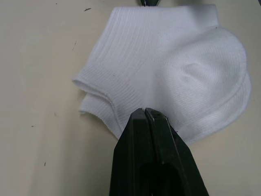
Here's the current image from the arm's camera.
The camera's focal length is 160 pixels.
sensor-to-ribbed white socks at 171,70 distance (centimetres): 9.6
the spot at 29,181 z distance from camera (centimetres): 10.0
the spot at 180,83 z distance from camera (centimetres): 9.1
